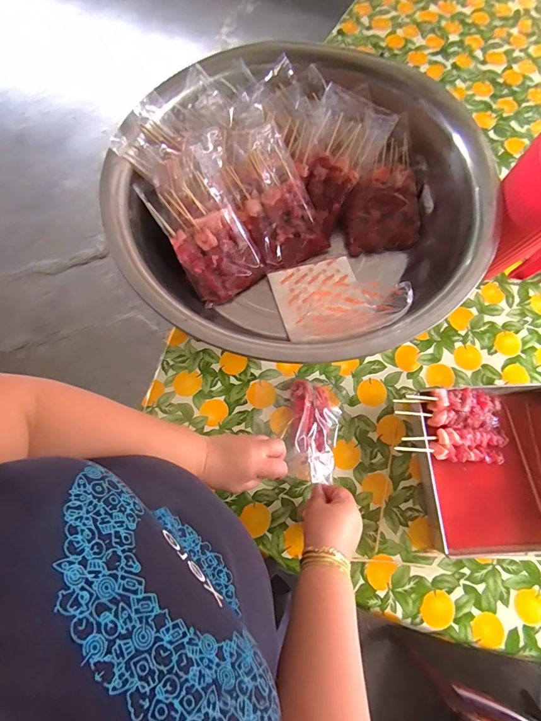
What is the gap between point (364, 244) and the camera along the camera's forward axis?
69.2cm

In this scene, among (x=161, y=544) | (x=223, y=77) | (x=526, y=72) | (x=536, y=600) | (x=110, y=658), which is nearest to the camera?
(x=110, y=658)

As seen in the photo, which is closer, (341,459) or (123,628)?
(123,628)

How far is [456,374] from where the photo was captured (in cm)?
63.9

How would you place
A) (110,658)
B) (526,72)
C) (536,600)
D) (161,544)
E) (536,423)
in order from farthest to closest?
(526,72) > (536,423) > (536,600) > (161,544) > (110,658)

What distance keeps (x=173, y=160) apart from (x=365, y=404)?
0.521m

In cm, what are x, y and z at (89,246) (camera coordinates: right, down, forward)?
(-71.0, -44.7, 146.9)

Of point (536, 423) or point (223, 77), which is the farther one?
point (223, 77)

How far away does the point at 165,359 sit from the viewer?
644mm

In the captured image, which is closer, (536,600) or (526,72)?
(536,600)

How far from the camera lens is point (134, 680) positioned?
0.171m

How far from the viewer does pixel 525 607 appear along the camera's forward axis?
529 mm

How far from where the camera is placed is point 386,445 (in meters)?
0.597

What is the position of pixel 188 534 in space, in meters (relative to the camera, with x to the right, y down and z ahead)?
(-0.068, 0.144, 0.310)

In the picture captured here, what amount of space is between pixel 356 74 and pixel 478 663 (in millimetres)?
1602

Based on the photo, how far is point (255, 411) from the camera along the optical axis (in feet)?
2.026

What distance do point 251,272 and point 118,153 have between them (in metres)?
0.278

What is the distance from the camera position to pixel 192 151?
0.594 m

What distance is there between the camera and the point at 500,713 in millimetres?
775

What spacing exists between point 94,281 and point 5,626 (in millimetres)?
1463

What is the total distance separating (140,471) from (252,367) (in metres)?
0.309

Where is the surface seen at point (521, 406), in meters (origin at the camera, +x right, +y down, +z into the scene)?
(0.408, 0.074, 0.608)

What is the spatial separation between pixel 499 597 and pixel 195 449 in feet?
1.581
